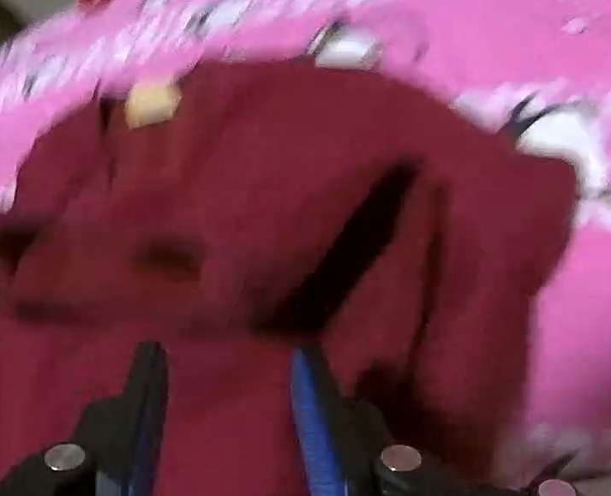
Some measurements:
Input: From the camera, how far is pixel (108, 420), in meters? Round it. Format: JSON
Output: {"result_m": 0.09}
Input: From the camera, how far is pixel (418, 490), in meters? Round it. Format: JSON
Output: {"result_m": 0.07}
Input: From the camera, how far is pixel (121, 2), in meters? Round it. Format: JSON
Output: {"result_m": 0.44}
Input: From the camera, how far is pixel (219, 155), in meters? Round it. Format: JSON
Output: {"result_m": 0.27}
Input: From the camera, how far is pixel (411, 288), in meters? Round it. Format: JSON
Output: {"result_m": 0.17}
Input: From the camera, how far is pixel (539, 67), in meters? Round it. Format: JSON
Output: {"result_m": 0.21}
